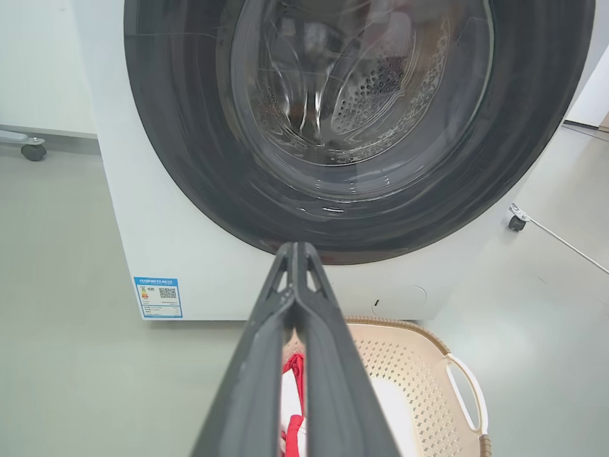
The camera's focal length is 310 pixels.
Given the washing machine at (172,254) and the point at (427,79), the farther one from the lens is the washing machine at (172,254).
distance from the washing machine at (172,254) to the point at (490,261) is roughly 92.4 cm
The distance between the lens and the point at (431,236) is 46.8 cm.
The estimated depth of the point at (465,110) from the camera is 39.3 cm.
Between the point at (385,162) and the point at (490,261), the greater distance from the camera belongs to the point at (490,261).
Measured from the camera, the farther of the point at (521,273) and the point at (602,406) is the point at (521,273).
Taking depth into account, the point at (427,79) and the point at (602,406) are 77.7 cm apart.
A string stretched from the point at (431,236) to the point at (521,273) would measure 68.2 cm.
